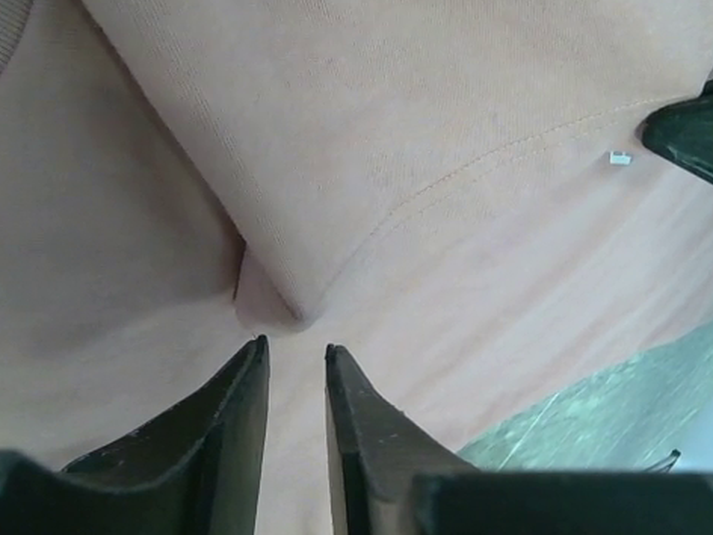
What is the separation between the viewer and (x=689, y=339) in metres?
0.530

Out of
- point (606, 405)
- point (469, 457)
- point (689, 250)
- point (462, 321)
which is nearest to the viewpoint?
point (462, 321)

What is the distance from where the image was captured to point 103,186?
13.3 cm

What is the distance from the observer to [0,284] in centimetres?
12.8

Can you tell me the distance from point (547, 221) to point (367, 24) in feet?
0.487

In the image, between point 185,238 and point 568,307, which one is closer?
point 185,238

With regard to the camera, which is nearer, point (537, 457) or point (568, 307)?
point (568, 307)

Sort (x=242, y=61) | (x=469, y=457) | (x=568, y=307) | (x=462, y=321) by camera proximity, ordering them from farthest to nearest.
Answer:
1. (x=469, y=457)
2. (x=568, y=307)
3. (x=462, y=321)
4. (x=242, y=61)

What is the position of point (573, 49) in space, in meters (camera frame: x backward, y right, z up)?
(-0.177, 0.063, 0.063)

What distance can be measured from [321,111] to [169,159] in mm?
39

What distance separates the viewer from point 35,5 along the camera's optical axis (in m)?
0.107

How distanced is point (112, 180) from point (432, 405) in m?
0.200

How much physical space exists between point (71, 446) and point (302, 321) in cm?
7.6

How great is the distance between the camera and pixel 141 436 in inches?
3.31

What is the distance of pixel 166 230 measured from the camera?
0.487 feet

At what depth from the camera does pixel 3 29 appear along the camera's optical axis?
106 mm

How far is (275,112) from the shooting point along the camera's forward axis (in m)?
0.139

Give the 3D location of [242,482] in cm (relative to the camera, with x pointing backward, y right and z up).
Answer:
(-9.4, -1.9, -3.5)

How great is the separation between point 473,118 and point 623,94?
54mm

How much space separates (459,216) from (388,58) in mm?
81

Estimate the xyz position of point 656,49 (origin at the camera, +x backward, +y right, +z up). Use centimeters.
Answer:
(-18.3, 9.0, 6.5)

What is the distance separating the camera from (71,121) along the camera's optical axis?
0.398 feet

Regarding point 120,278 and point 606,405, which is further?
point 606,405
